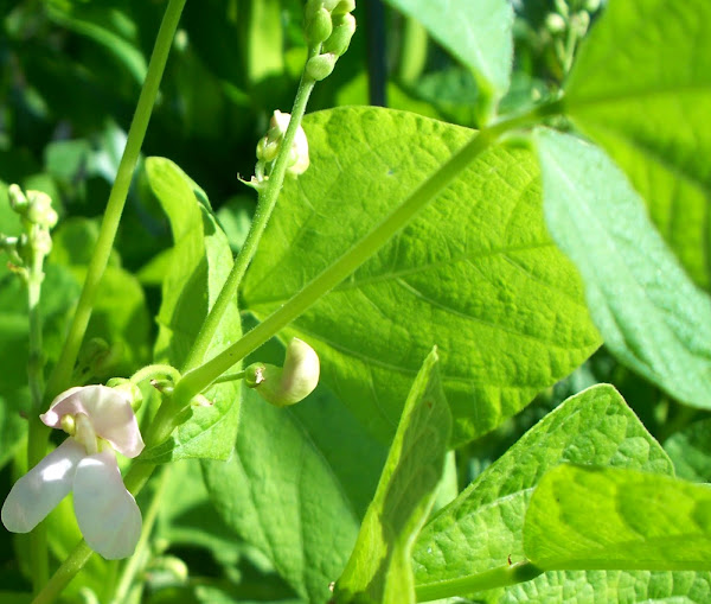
Along whichever side is longest, how long is the small green leaflet at <191, 310>? -> 0.054 metres
Tell me how wide the large green leaf at <423, 272> is. -> 0.056 metres
How long is the flower bud cluster at <275, 147> from one end to the other? -> 0.013 metres
